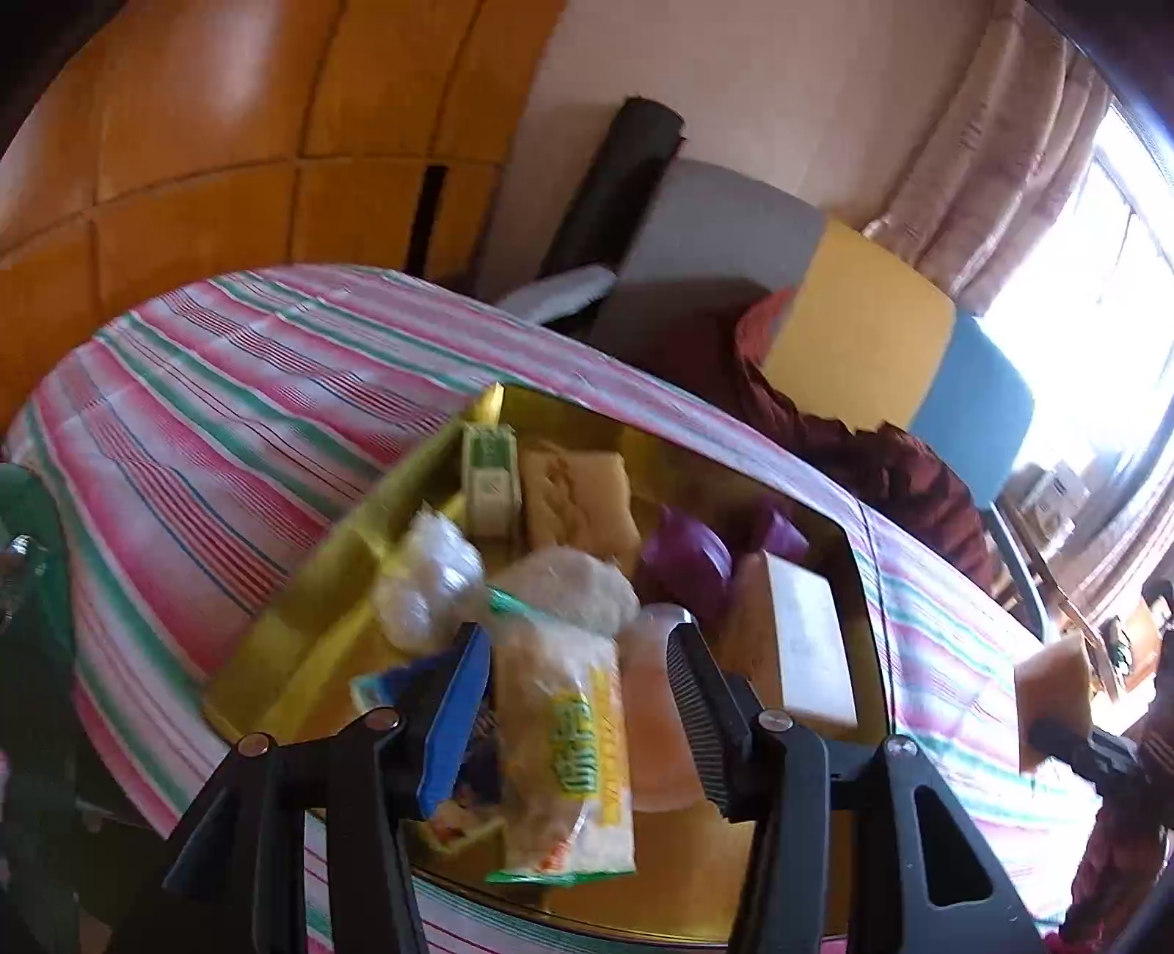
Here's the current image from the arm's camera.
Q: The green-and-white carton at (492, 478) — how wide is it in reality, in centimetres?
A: about 3.1 cm
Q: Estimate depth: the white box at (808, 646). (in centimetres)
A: about 18.7 cm
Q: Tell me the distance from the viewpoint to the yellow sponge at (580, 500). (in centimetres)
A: about 24.6 cm
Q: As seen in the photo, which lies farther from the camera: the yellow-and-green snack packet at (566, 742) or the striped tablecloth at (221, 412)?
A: the striped tablecloth
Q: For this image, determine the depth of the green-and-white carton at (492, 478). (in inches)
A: about 9.7 in
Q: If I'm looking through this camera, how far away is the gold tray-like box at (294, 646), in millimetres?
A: about 161 mm
